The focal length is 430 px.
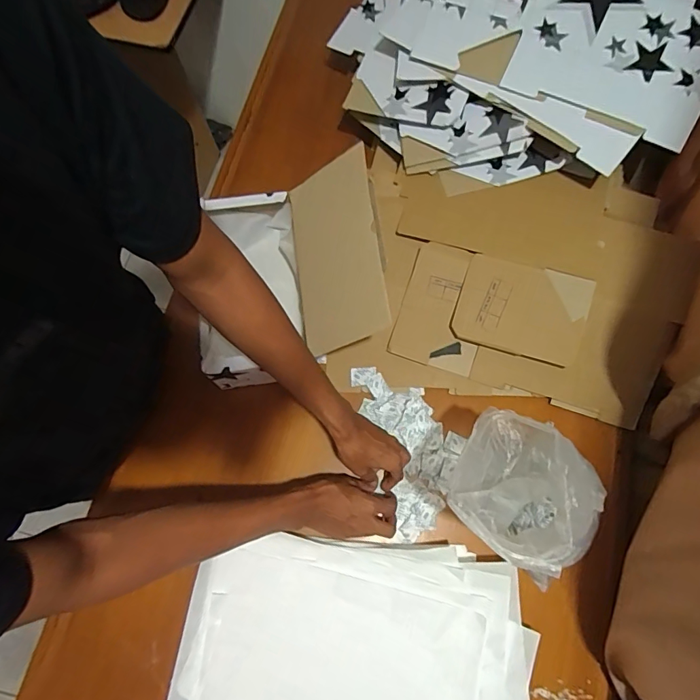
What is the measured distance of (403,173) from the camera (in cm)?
71.3

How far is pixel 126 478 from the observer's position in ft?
2.07

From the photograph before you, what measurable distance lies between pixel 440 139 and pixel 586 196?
0.25 meters

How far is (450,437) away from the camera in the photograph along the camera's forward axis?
2.174 feet

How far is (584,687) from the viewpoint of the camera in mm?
575

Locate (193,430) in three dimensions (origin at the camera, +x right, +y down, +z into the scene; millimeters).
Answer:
(-244, 126, 670)

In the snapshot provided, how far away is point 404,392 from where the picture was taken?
2.256ft

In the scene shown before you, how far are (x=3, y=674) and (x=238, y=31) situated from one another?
6.422 feet

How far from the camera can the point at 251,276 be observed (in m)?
0.43

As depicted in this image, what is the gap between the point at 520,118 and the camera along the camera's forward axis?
25.42 inches

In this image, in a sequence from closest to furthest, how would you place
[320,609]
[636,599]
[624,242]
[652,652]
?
[652,652] → [636,599] → [320,609] → [624,242]

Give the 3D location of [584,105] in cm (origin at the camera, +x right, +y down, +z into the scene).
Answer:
(34.0, -35.5, 62.4)

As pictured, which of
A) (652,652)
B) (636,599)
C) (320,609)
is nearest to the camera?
(652,652)

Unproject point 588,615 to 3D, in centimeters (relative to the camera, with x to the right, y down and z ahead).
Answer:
(34.0, 37.7, 61.0)

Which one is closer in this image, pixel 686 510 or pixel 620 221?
pixel 686 510

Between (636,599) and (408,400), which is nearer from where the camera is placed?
(636,599)

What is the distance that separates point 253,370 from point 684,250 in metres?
0.66

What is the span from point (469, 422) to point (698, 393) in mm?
291

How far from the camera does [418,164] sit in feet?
2.31

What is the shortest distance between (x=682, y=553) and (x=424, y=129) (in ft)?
2.17

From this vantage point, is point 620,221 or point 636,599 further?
point 620,221

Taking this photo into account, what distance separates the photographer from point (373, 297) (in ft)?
1.79

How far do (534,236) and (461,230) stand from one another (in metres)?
0.11
